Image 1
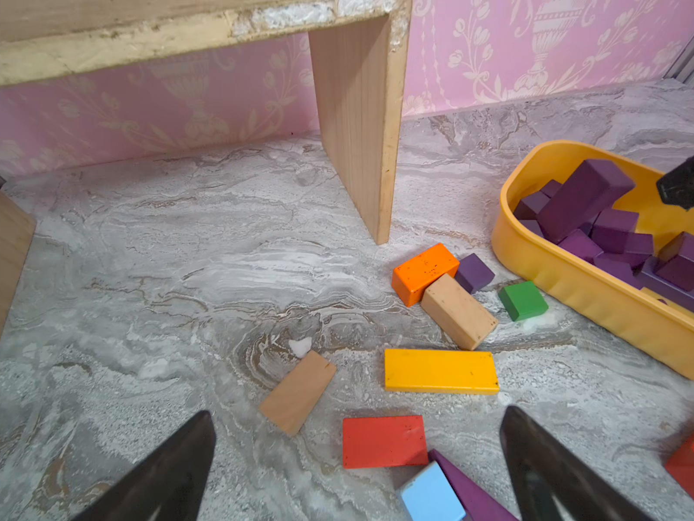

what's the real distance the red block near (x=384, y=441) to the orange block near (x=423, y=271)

roughly 5.4 inches

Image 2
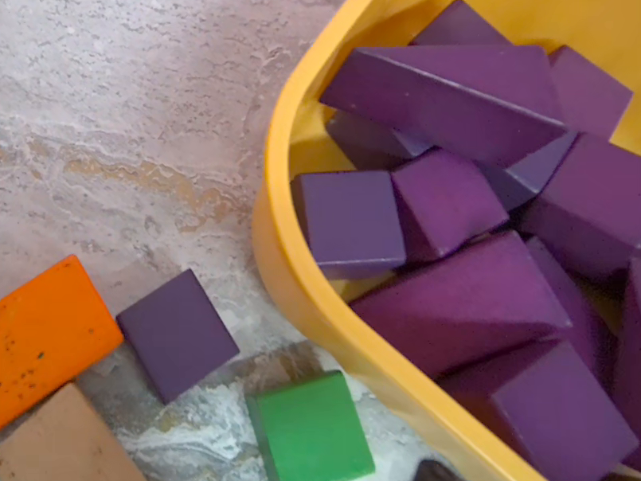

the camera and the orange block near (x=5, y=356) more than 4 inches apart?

yep

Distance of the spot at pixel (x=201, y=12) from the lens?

roughly 8.5 inches

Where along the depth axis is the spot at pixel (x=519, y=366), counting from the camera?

roughly 7.0 inches

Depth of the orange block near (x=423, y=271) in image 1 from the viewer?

roughly 10.8 inches

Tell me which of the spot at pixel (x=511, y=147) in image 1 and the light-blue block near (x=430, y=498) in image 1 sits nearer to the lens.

the light-blue block near (x=430, y=498) in image 1

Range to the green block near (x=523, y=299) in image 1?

roughly 10.5 inches

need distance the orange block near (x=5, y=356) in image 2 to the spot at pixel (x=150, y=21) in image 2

roughly 5.4 inches

